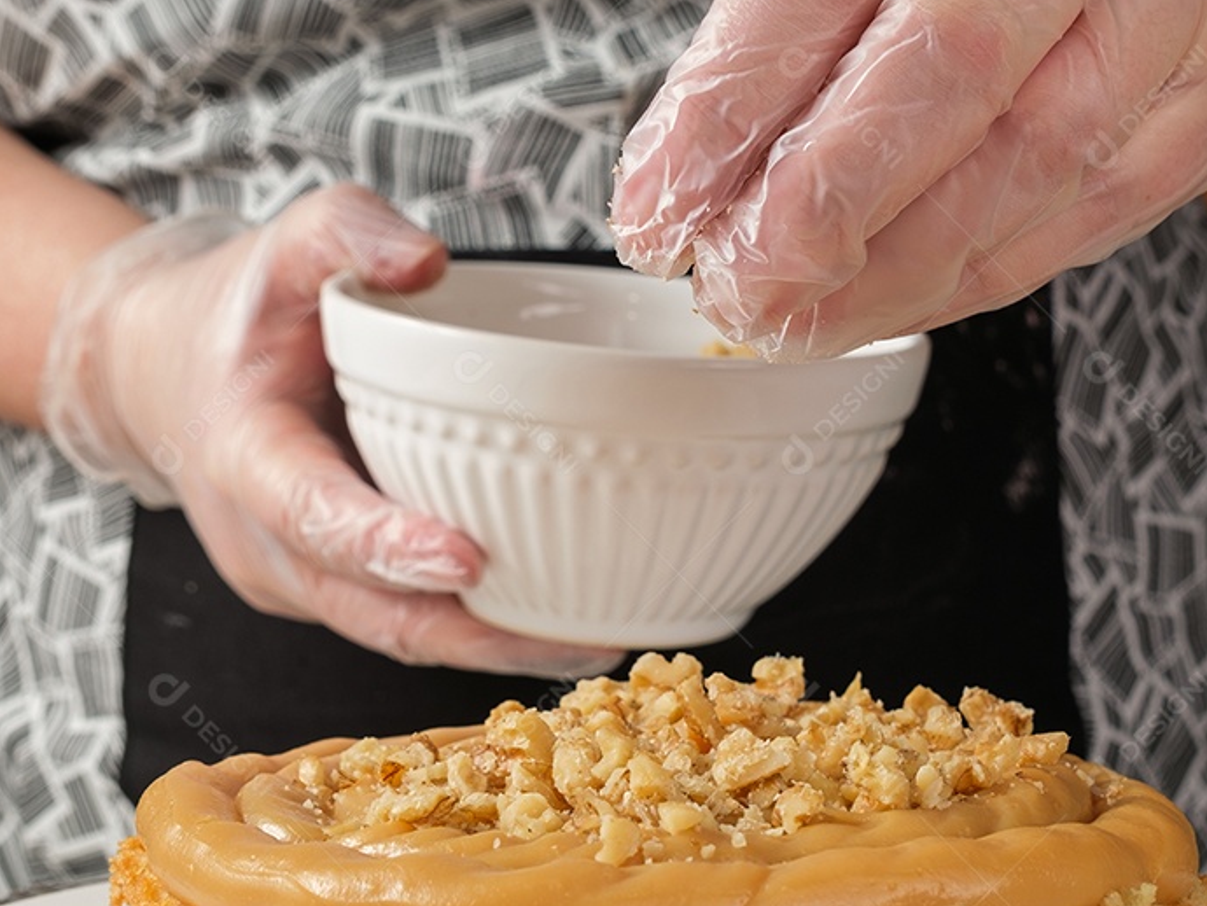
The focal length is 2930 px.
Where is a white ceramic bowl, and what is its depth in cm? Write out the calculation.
Position in the image: (611, 443)
Endpoints: (333, 369), (861, 499)
Size in pixels = √((861 - 333)² + (499 - 369)²) = 544 px
True size ≈ 12.3 cm
Distance from the camera = focal length × true size / size in pixels = 2930 × 12.3 / 544 = 66.2 cm
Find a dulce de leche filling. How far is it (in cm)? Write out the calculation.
Position in the image: (665, 828)
Endpoints: (144, 836), (1179, 814)
Size in pixels = √((1179 - 144)² + (836 - 814)²) = 1035 px
True size ≈ 19.5 cm
Distance from the camera = focal length × true size / size in pixels = 2930 × 19.5 / 1035 = 55.2 cm
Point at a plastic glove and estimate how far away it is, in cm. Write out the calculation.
Position in the image: (268, 424)
Endpoints: (119, 243), (466, 667)
Size in pixels = √((466 - 119)² + (667 - 243)²) = 548 px
True size ≈ 14.3 cm
Distance from the camera = focal length × true size / size in pixels = 2930 × 14.3 / 548 = 76.5 cm
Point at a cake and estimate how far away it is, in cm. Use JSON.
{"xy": [679, 903], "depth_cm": 51.9}
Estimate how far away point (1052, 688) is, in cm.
83.1
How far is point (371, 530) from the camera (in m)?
0.699
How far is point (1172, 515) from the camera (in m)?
0.861
